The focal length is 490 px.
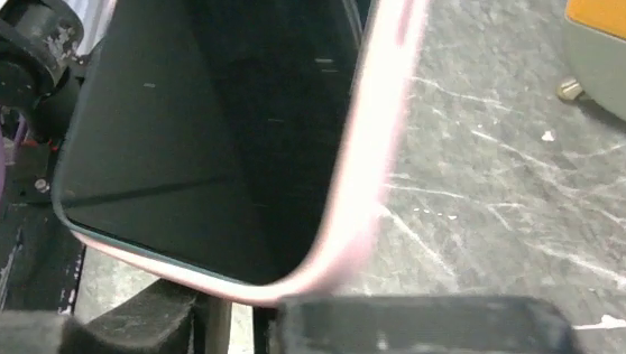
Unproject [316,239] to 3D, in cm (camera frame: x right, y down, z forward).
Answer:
(0.0, 0.9, 7.1)

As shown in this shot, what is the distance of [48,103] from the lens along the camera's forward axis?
1.380ft

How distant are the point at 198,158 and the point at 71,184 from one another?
0.034m

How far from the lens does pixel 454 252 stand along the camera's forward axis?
41.7cm

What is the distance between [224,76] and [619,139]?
1.633 ft

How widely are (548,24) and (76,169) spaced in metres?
0.599

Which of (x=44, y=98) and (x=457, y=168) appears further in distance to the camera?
(x=457, y=168)

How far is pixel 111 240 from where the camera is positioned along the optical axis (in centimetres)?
9.1

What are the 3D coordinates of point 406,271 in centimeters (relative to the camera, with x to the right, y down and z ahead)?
(7.5, 7.7, 40.7)

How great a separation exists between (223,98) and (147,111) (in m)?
0.019

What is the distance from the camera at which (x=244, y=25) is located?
0.297 feet

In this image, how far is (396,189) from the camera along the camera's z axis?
1.481 feet

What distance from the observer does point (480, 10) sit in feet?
1.943

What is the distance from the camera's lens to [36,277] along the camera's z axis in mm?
395

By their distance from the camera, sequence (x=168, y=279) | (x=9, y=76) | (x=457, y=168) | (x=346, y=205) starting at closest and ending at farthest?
(x=346, y=205) < (x=168, y=279) < (x=9, y=76) < (x=457, y=168)

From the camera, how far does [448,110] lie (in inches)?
19.89

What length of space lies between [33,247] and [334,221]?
428mm

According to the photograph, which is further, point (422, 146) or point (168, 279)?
point (422, 146)

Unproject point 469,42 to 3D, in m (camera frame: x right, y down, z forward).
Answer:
(0.173, -0.151, 0.562)

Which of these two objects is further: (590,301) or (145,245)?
(590,301)

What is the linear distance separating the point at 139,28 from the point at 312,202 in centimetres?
6.1

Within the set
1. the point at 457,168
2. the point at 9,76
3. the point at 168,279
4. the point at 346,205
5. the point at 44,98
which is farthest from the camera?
the point at 457,168

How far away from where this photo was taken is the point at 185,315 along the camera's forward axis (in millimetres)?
81
